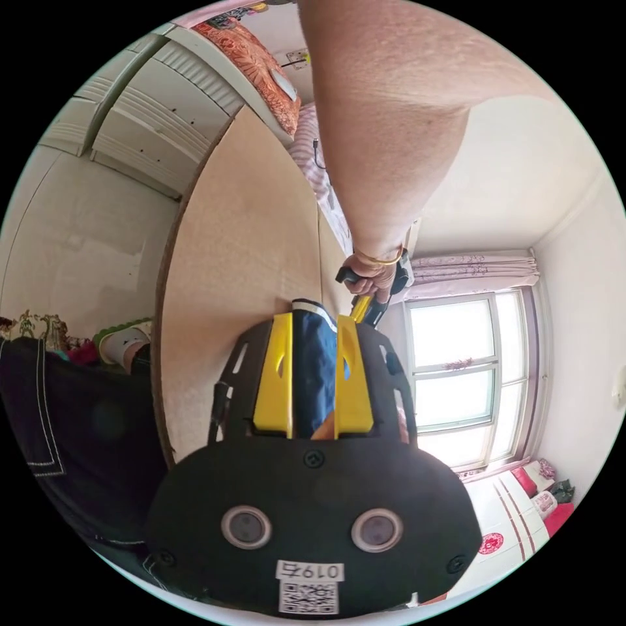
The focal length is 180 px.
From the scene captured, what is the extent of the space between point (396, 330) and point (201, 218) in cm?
371.7

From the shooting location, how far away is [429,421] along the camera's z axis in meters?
3.002

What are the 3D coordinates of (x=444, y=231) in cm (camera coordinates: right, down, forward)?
(221.6, -147.9, 245.6)

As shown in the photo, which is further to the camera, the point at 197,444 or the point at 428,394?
the point at 428,394

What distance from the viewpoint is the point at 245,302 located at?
25.4cm

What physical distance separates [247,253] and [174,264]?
13.0 centimetres

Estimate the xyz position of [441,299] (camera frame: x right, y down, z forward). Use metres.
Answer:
(2.710, -0.390, 3.365)

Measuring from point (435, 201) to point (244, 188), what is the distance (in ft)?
8.859

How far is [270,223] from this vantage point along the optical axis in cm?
33.1

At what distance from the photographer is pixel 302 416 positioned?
0.310 m

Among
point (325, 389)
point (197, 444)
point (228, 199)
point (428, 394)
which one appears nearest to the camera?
point (197, 444)

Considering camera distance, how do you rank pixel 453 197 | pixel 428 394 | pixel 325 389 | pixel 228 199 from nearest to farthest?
pixel 228 199, pixel 325 389, pixel 453 197, pixel 428 394

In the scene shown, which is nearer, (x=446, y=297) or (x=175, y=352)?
(x=175, y=352)

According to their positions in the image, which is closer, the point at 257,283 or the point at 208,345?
the point at 208,345

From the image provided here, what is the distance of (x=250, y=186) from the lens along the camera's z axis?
27.0cm

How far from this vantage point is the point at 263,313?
29.0 cm

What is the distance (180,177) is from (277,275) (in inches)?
43.22

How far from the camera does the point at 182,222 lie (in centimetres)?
15.4

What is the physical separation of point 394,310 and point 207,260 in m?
3.711

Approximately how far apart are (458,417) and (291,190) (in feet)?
15.076

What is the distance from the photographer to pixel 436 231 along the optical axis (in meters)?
2.489

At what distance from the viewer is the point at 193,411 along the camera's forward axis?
0.152m

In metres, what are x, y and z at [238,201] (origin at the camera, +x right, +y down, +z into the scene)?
(-0.123, -0.186, 0.242)
